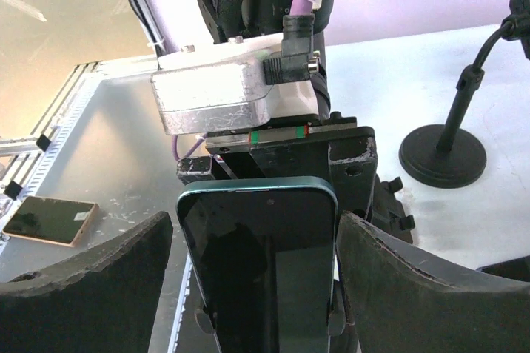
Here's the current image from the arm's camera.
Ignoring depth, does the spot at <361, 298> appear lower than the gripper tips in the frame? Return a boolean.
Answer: True
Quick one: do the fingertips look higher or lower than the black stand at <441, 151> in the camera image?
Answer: Lower
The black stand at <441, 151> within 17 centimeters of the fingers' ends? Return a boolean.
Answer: False
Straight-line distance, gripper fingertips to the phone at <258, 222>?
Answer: Around 0.006 meters
